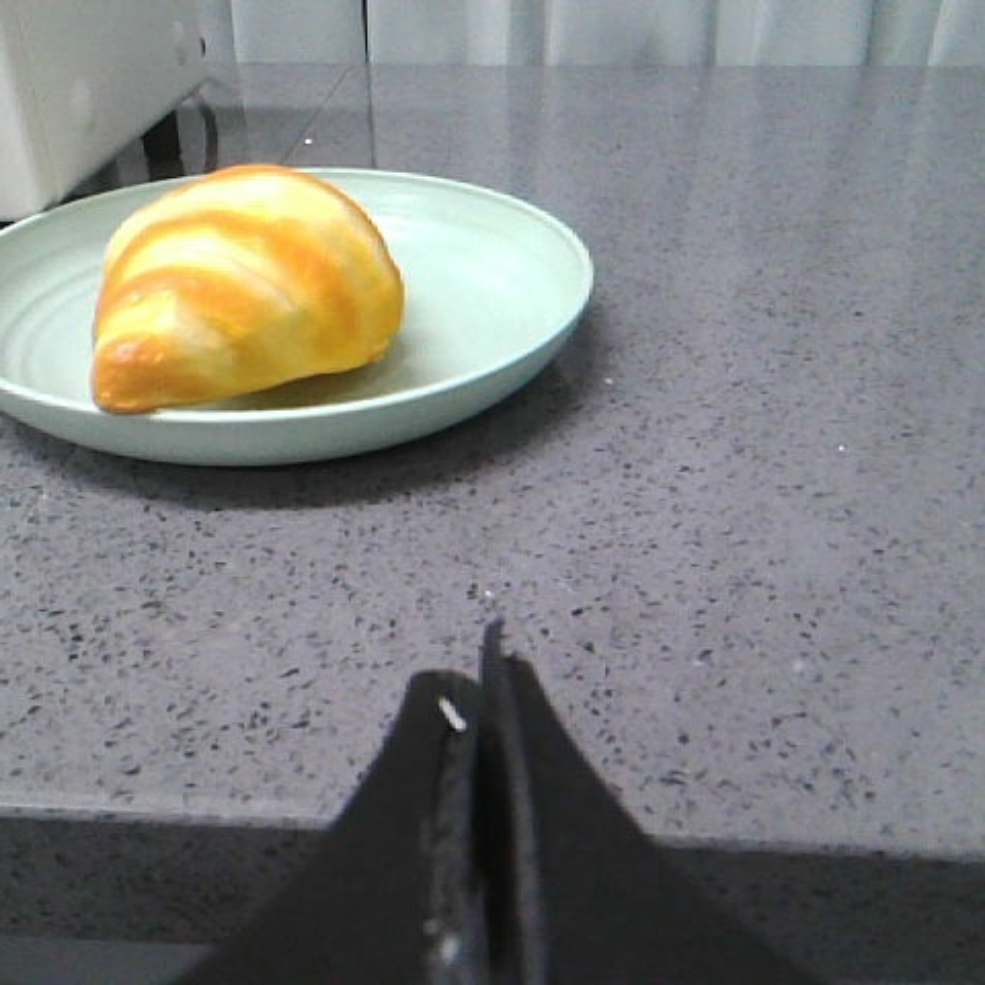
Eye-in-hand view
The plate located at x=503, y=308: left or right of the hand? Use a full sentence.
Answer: In this image, the plate located at x=503, y=308 sits on the gripper's right.
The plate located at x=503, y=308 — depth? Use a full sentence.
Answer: The picture puts the plate located at x=503, y=308 at a depth of 33.5 centimeters.
